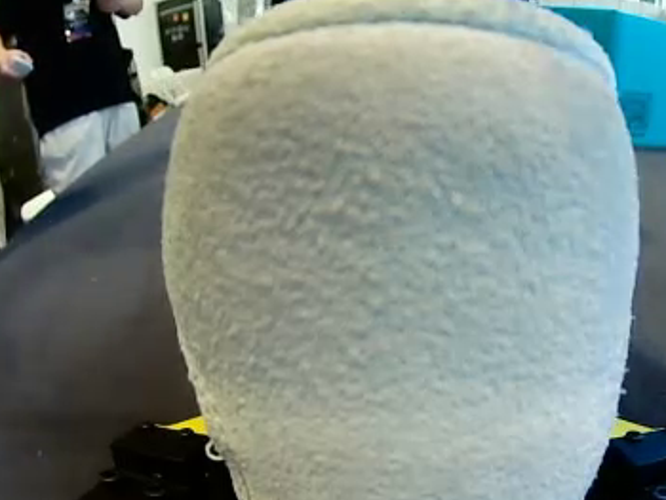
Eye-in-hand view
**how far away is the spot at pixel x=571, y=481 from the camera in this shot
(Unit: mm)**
The z-distance from the camera to the spot at pixel x=571, y=481 is 50 mm.

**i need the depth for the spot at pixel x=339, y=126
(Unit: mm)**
From the viewpoint of this photo, the spot at pixel x=339, y=126 is 44 mm away.

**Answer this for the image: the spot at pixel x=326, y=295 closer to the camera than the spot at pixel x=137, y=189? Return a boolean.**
true

